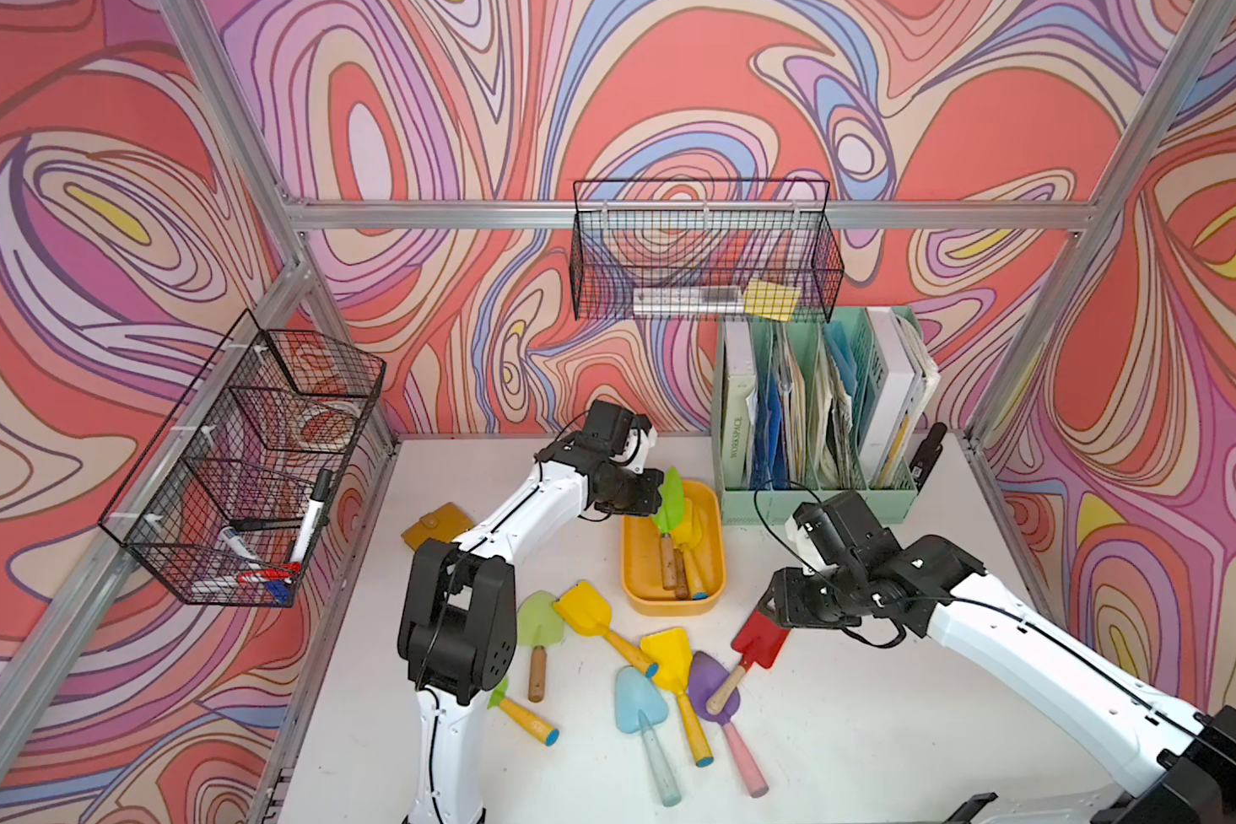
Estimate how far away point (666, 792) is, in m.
0.785
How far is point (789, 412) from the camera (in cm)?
98.3
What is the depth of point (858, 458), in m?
1.079
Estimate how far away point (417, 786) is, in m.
0.628
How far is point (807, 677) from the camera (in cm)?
91.7
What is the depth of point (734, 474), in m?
1.092
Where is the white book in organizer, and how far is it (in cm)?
(903, 402), 98.6 cm
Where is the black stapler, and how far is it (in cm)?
(930, 449), 117.1 cm
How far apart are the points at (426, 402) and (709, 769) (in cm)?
84.3
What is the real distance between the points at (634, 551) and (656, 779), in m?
0.372
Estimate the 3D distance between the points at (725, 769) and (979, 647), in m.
0.444
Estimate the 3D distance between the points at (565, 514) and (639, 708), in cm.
35.9
